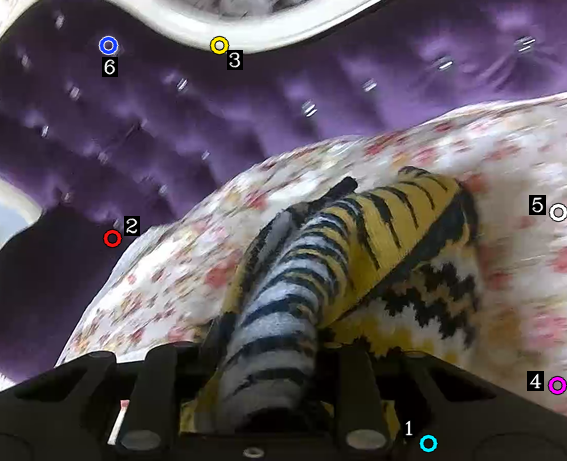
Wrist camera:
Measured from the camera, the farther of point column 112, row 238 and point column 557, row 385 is point column 112, row 238.
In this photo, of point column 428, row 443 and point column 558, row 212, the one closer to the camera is point column 428, row 443.
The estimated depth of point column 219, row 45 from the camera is 47.4 cm.
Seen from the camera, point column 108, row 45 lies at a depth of 47.6 cm.
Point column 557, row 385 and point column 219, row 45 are 52.1 cm apart.
